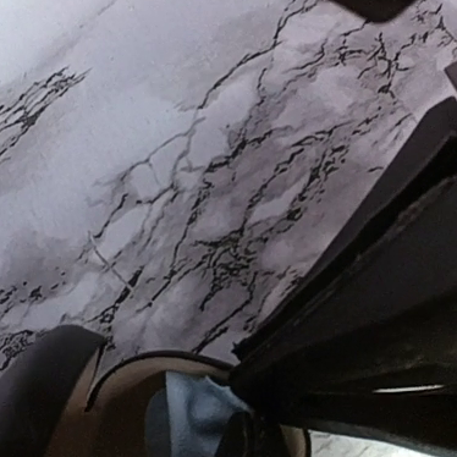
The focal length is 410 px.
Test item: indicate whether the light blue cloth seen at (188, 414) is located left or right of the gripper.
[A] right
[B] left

[B]

